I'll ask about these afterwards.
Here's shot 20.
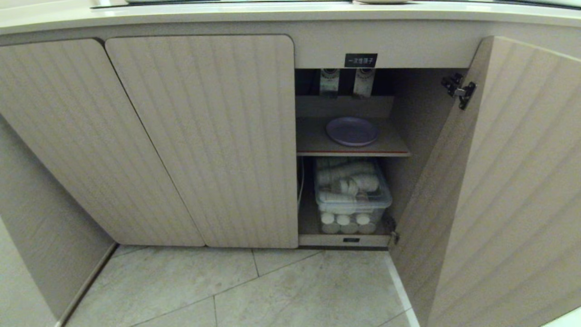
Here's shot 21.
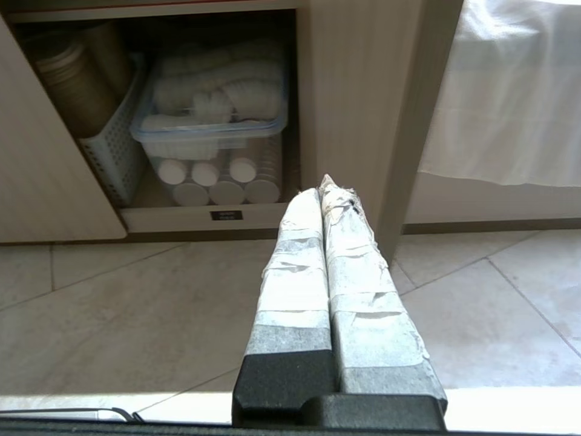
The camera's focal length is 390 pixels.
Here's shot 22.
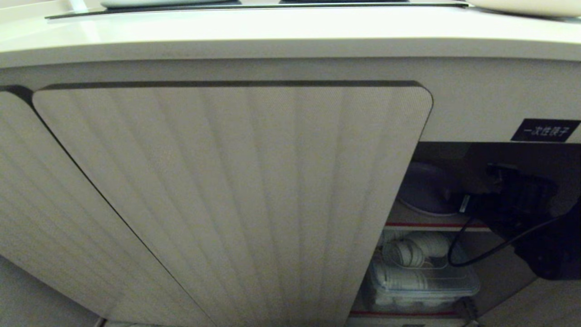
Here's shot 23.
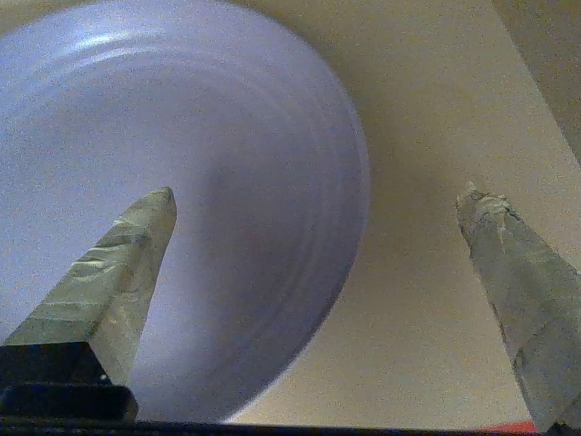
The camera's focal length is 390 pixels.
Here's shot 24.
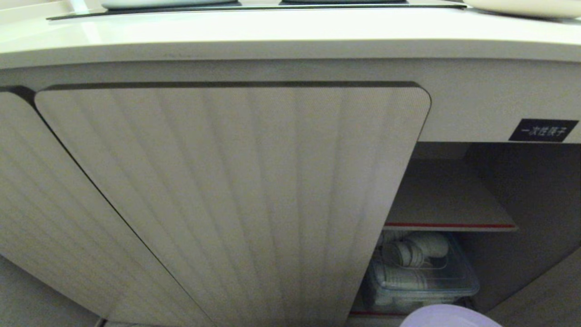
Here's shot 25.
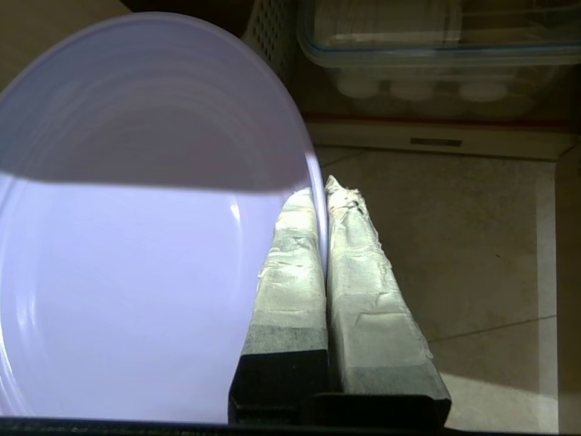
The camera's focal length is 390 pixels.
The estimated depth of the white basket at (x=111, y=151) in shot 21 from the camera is 31.6 inches.
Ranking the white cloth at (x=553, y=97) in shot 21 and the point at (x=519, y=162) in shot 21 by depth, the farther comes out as the point at (x=519, y=162) in shot 21.
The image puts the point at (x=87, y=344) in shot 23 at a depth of 2.9 inches.
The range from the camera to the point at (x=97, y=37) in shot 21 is 31.9 inches.
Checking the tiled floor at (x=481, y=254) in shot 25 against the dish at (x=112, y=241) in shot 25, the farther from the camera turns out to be the tiled floor.
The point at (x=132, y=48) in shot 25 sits 6.5 inches from the camera.
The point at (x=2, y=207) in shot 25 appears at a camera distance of 7.4 inches.
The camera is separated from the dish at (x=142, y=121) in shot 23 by 7.5 inches.
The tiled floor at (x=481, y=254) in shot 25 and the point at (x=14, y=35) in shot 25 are 25.6 inches apart.
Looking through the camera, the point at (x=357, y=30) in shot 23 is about 8.2 inches away.
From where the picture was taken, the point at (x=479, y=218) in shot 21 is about 34.8 inches away.
